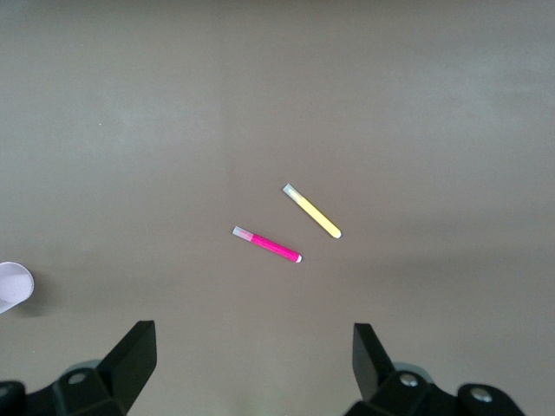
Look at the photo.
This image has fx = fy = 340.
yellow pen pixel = (312,211)
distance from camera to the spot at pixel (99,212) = 61.0 cm
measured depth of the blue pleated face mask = blue pleated face mask not found
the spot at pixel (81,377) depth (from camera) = 10.6 cm
